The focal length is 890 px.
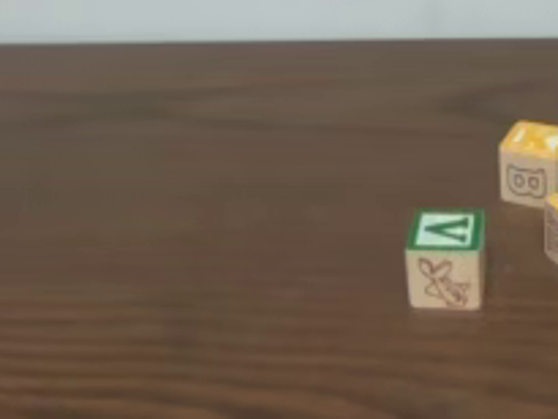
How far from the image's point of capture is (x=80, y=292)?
1.380 ft

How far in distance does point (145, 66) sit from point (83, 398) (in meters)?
0.309

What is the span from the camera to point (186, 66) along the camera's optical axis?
0.617 meters

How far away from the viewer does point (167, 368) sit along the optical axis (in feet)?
1.209

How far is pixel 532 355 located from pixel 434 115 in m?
0.211

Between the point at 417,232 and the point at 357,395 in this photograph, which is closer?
the point at 357,395

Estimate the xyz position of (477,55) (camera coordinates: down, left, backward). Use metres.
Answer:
(-0.103, -0.131, -0.577)

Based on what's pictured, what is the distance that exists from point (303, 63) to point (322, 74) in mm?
22

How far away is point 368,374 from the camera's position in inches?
13.59

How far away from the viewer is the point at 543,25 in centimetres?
58.5

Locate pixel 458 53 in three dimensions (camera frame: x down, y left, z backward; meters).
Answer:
(-0.105, -0.119, -0.581)

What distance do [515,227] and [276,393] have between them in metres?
0.139

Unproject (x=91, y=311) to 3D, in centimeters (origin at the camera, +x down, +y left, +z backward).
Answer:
(4.2, 7.5, -40.8)

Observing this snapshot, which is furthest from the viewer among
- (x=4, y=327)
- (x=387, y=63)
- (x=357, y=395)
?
(x=387, y=63)

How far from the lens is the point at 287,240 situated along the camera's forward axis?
0.429 meters

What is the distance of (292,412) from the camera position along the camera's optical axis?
1.105 feet

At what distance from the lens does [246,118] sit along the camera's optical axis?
543 mm

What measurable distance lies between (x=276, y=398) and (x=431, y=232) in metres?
0.089

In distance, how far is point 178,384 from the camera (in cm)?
36.0

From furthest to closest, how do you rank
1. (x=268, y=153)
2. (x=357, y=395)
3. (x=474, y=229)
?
(x=268, y=153) → (x=474, y=229) → (x=357, y=395)

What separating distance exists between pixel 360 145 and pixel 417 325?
157mm

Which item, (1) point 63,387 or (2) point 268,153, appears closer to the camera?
(1) point 63,387

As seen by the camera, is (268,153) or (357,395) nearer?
(357,395)
